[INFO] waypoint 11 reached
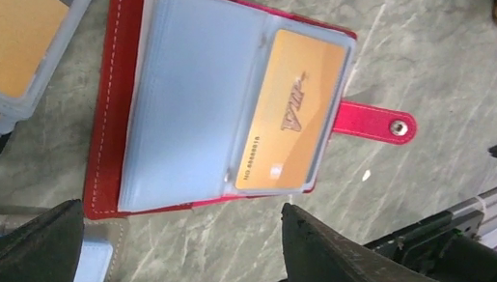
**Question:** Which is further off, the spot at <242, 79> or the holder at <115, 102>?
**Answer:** spot at <242, 79>

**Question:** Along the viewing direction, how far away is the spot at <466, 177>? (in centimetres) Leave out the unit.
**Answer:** 49.8

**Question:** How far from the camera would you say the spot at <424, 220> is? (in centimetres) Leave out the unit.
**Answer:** 46.3

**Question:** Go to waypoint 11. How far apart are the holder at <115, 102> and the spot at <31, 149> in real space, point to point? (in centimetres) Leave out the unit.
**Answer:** 3.8

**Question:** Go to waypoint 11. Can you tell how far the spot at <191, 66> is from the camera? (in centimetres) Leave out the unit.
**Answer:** 17.7

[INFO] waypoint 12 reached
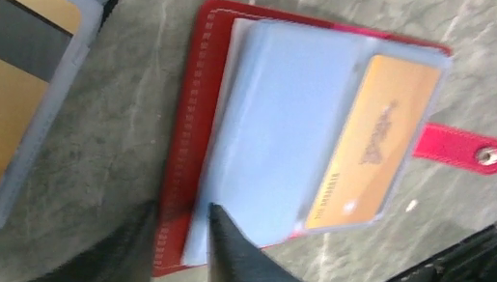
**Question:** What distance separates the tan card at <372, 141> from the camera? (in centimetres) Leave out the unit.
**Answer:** 20.1

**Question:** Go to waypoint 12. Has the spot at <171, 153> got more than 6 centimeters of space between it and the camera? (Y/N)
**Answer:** Y

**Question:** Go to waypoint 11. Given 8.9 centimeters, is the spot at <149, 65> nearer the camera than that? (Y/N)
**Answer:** N

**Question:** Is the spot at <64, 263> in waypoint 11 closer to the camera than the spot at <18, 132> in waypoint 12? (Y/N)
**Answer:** N

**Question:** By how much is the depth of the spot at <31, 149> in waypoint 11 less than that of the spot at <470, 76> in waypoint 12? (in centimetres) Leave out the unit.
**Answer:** 11.3

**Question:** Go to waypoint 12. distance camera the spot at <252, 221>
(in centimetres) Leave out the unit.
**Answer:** 17.0

